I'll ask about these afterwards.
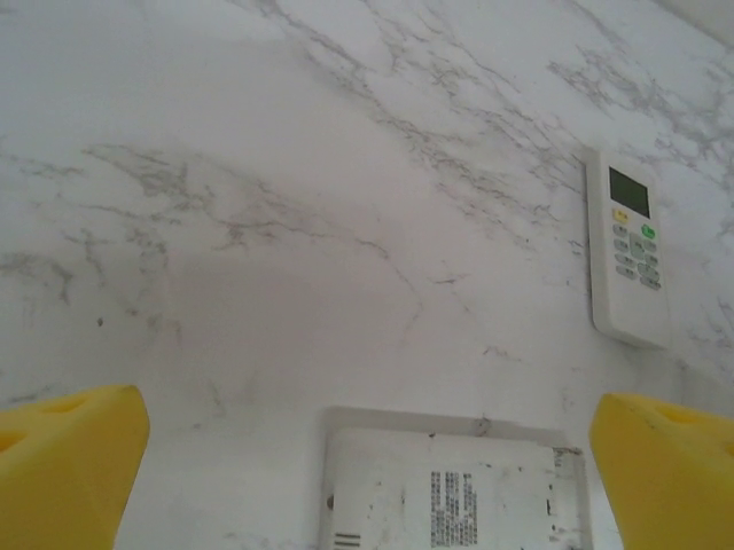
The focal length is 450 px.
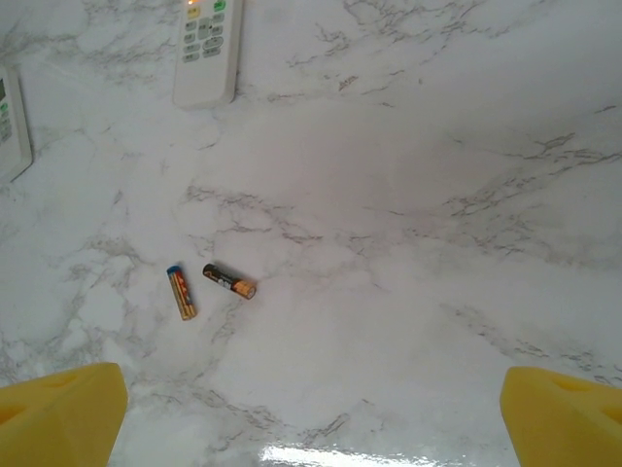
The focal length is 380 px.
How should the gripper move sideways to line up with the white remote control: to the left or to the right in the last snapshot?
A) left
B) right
A
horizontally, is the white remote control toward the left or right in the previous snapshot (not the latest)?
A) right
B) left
A
